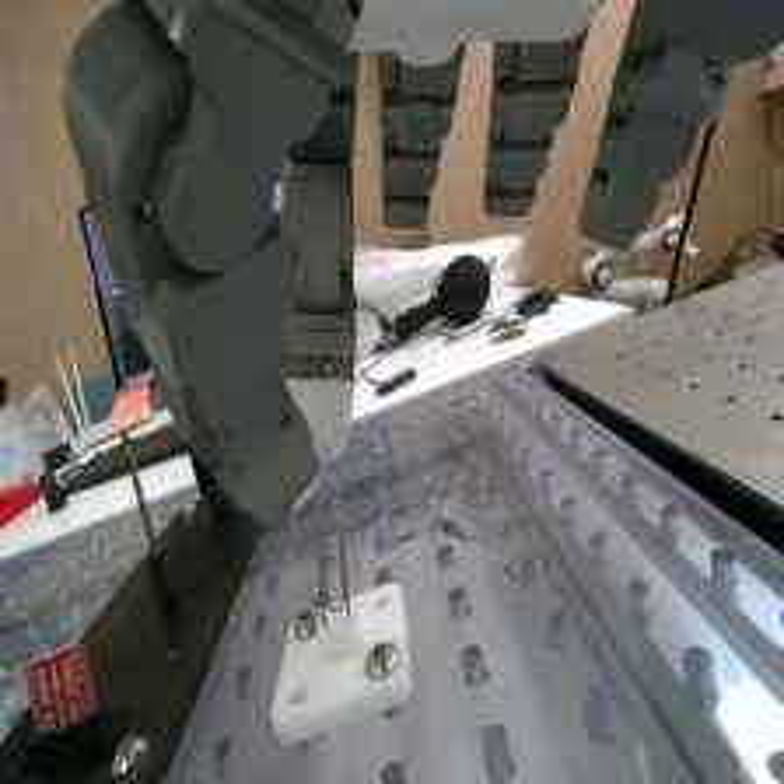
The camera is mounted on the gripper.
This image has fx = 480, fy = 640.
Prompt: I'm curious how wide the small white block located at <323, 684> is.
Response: approx. 3 cm

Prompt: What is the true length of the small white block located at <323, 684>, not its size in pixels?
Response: approx. 4 cm

